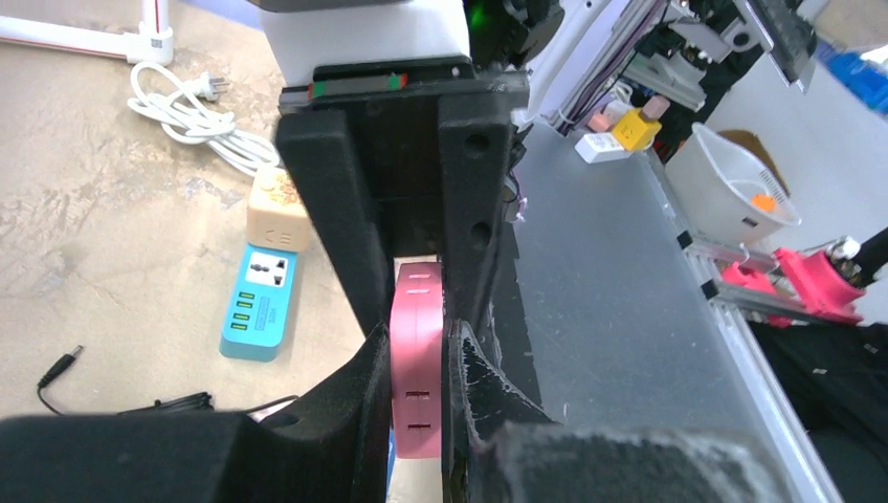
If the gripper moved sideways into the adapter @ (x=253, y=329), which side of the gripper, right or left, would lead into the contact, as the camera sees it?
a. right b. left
b
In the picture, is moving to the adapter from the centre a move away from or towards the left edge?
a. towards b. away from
a
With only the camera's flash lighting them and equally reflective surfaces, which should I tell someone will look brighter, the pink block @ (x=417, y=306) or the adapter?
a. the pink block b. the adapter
a
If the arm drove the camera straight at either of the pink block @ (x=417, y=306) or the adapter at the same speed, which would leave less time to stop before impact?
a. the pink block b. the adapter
a
